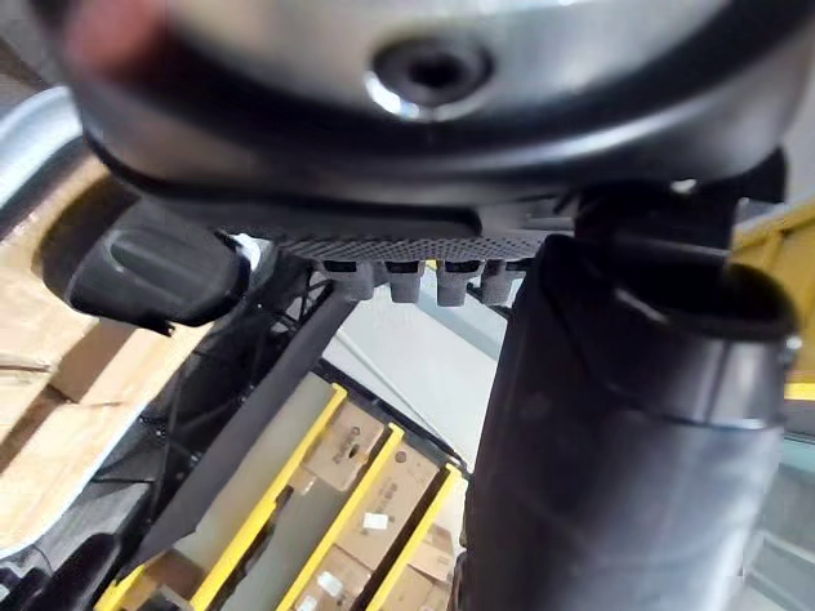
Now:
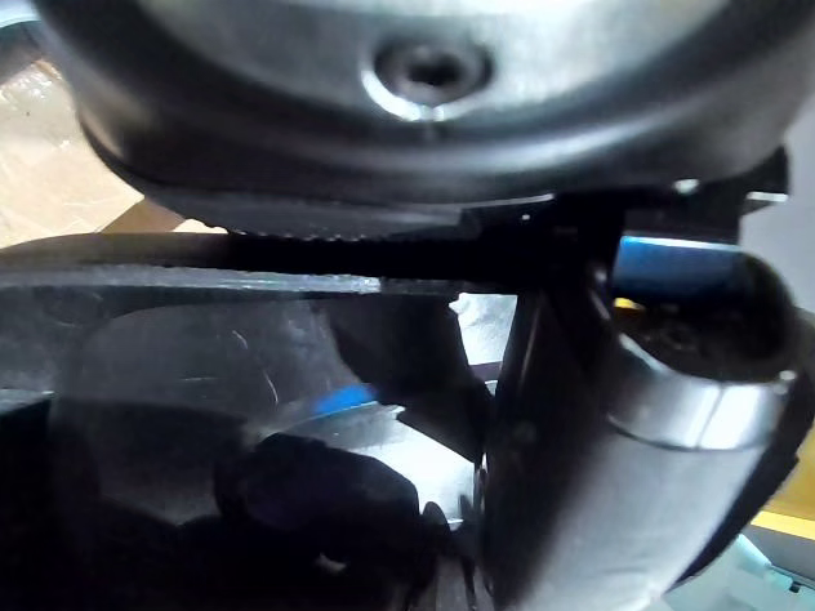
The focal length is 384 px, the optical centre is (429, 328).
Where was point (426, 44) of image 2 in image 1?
moved
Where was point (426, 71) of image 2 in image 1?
on the gripper
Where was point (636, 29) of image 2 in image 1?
on the gripper
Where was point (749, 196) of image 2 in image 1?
on the gripper
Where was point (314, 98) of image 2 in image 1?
on the gripper
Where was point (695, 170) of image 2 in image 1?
on the gripper
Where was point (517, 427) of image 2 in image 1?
on the gripper
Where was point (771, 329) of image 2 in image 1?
on the gripper
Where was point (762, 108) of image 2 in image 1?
on the gripper
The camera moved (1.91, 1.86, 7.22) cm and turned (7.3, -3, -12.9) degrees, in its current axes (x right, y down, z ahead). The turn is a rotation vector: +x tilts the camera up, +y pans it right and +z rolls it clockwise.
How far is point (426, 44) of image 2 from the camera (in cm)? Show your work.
In image 1: it moved, so can't triangulate
Estimated depth ≈ 3.8 cm
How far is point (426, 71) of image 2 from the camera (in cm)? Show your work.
In image 1: it moves with the camera, so can't triangulate
Estimated depth ≈ 4.0 cm
